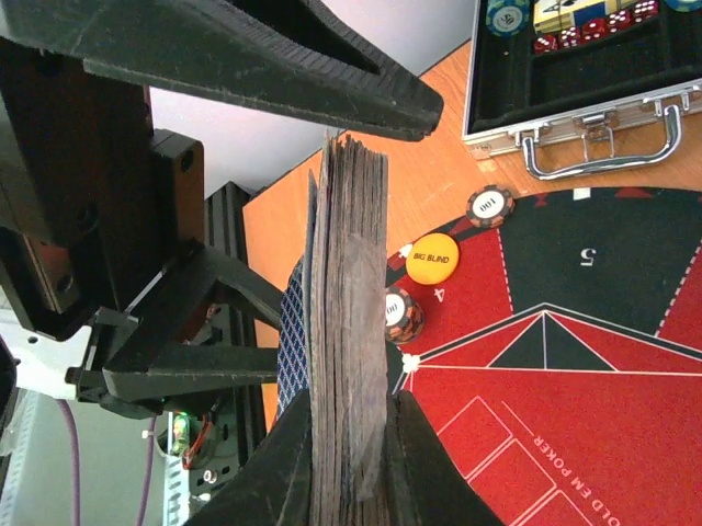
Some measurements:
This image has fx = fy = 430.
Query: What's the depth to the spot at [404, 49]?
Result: Roughly 21.2 in from the viewpoint.
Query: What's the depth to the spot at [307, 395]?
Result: Roughly 3.5 in from the viewpoint.
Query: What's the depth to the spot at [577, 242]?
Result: Roughly 12.4 in from the viewpoint.
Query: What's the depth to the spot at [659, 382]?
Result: Roughly 10.0 in from the viewpoint.
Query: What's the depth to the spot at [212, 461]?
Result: Roughly 16.3 in from the viewpoint.
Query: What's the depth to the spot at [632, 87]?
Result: Roughly 12.0 in from the viewpoint.
